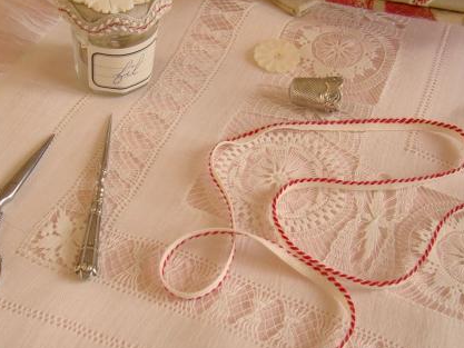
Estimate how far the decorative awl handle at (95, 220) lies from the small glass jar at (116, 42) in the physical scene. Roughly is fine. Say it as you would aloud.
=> eight centimetres
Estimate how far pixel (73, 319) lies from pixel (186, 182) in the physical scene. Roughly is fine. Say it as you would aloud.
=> eight centimetres
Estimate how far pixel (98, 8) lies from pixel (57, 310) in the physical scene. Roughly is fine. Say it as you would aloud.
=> twelve centimetres
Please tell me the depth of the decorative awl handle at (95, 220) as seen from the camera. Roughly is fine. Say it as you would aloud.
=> thirty-seven centimetres
